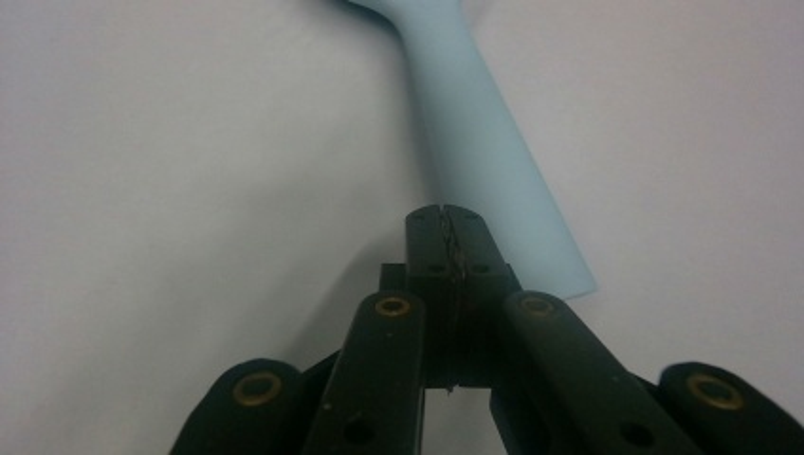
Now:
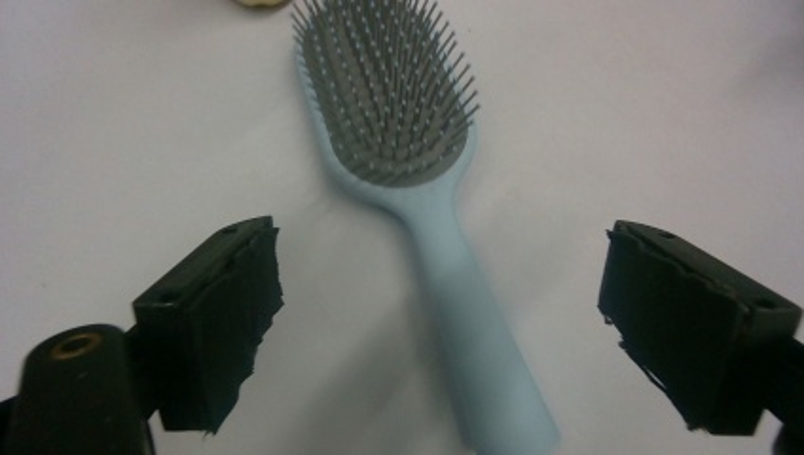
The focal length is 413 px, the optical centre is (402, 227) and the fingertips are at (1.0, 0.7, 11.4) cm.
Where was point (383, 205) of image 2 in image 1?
[371, 5]
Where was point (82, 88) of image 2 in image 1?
out of view
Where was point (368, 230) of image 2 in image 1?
[358, 49]
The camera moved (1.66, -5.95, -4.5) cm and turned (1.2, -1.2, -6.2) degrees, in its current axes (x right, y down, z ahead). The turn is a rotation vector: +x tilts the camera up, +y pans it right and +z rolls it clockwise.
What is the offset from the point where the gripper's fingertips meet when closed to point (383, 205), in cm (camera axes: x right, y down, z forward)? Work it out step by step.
Same point in image 1: (371, 5)
Lens distortion: small
Without the rotation = (371, 5) rotated by (-1.2, 1.2, 6.2) degrees = (403, 15)
Disparity in y = 15 - 205 = -190 px
Pixels from centre = 15 - 227 = -212 px
Depth = (focal length * move down - pixels from centre * move ahead) / disparity = (413 * (-5.95) - (-212) * (-4.5)) / (-190) = (-2457.35 - 954) / (-190) = -3411.35 / (-190) = 18.0 cm
Right of the camera = (x - centre x) * depth / focal length = (383 - 402) * 18.0 / 413 = -0.8 cm
Down from the camera = (y - centre y) * depth / focal length = (205 - 227) * 18.0 / 413 = -1.0 cm
Offset = (right, down, depth) - fingertips = (-0.8, -1.0, 18.0) - (1.0, 0.7, 11.4) = (-1.8, -1.7, 6.6) cm
Between the fingers? no
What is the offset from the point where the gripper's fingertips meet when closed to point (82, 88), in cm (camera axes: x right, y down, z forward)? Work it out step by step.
Same point in image 1: out of view, so can't triangulate
Estimated depth ~ 21.1 cm
Right of the camera ~ -16.5 cm
Down from the camera ~ -7.2 cm
Offset = (right, down, depth) - fingertips = (-16.5, -7.2, 21.1) - (1.0, 0.7, 11.4) = (-17.5, -7.9, 9.7) cm
Between the fingers? no
